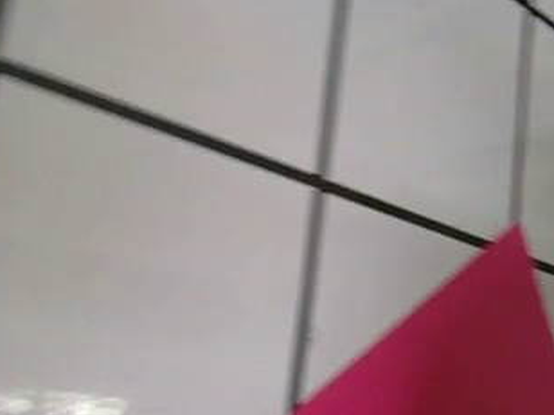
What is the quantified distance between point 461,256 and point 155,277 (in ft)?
0.404

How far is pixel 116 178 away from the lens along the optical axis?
6.51 inches

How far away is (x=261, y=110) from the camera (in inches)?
7.78

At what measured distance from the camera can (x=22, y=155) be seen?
15.1cm

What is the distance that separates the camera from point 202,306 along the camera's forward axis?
178 millimetres

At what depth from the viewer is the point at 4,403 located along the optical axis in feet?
0.467

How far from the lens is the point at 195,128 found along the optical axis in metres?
0.182

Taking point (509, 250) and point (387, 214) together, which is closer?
point (387, 214)

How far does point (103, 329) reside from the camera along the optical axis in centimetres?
15.9

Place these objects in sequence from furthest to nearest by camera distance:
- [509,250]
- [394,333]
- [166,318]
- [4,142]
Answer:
[509,250], [394,333], [166,318], [4,142]

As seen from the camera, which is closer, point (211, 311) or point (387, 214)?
point (211, 311)

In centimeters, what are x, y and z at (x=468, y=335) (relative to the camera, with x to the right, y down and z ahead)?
(6.5, 4.4, 25.0)

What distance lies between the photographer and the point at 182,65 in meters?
0.181

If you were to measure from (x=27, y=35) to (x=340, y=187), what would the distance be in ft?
0.330

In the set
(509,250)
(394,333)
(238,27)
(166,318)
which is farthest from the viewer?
(509,250)

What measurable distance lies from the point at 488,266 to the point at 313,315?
0.087 meters

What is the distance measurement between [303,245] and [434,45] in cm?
9.4

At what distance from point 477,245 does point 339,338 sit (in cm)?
7.6

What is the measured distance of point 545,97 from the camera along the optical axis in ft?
0.976

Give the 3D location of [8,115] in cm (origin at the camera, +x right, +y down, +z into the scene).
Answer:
(-5.8, -2.0, 15.0)

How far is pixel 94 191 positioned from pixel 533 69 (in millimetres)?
200

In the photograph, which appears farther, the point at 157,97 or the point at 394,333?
the point at 394,333

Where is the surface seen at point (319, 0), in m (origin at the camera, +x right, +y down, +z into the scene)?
(0.012, -0.061, 0.216)
